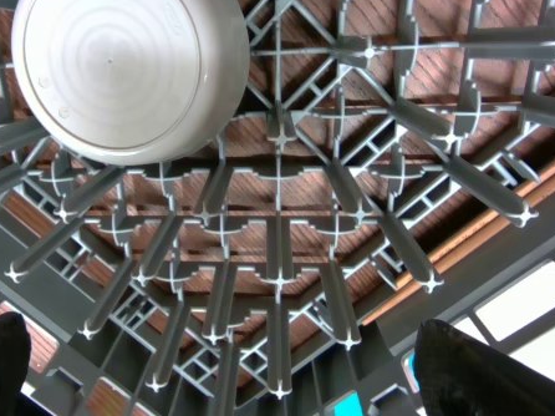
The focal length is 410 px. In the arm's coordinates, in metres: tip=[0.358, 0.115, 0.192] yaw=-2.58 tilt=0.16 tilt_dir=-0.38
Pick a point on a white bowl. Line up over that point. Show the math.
White bowl: at (132, 47)
Where the gripper would land: (249, 153)
Error right in the image ≈ -0.049 m
Error up in the image ≈ 0.065 m
Image right, in the arm's axes = (cos(yaw), sin(yaw)) = (cos(-2.58), sin(-2.58)) = (-0.846, -0.533)
Image up, in the arm's axes = (-sin(yaw), cos(yaw)) = (0.533, -0.846)
Move = error right × image right + error up × image up = -0.049 × (-0.846, -0.533) + 0.065 × (0.533, -0.846) = (0.076, -0.029) m
Target = tip + move = (0.358, 0.115) + (0.076, -0.029) = (0.434, 0.086) m
Length of the move = √(0.076² + (-0.029)²) = 0.081 m
Lined up already (within 0.02 m)? 0.081 ≥ 0.02, so no
